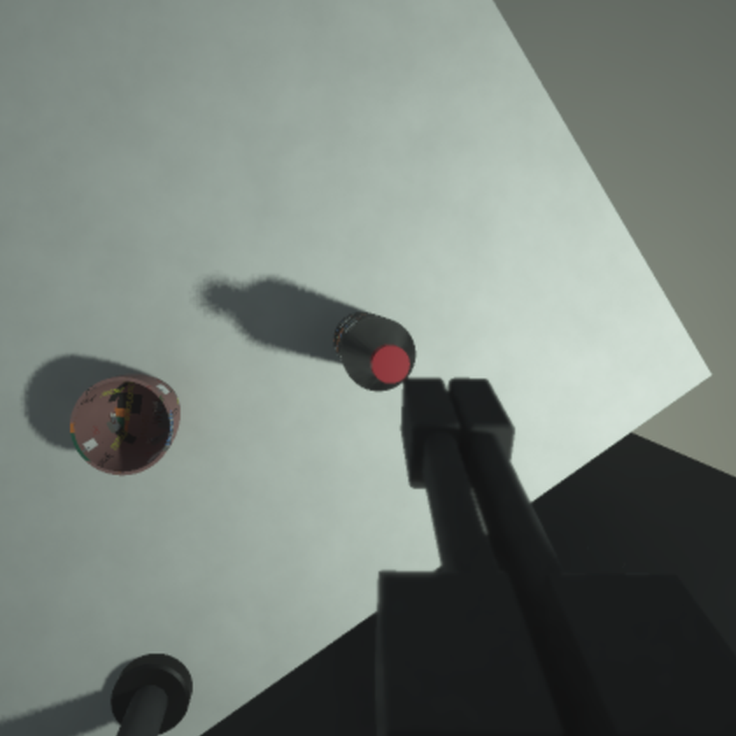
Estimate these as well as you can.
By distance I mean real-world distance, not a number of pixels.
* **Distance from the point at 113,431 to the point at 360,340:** 32.1cm
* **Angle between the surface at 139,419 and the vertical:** 90°
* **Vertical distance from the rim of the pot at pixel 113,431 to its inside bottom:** 7.5cm
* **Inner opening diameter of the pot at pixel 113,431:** 9.3cm
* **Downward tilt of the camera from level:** 79°
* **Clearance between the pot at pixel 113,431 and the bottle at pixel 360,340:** 17.9cm
